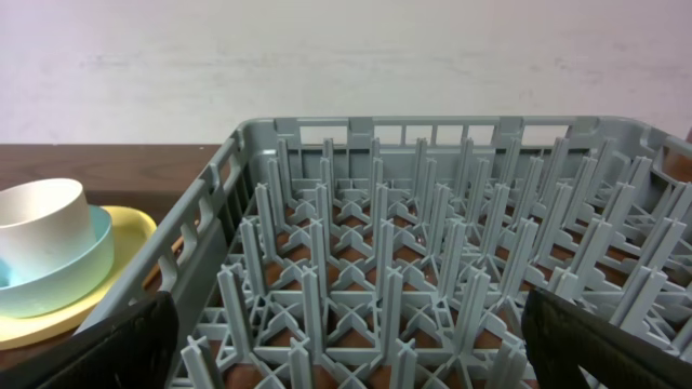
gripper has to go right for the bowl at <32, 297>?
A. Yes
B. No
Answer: B
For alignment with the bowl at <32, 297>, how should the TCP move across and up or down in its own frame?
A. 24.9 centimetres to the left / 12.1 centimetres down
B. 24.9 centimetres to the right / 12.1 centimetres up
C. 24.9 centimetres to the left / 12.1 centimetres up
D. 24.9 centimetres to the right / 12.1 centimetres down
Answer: A
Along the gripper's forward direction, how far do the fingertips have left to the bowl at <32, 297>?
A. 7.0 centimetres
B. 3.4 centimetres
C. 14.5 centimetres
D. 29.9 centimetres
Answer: C
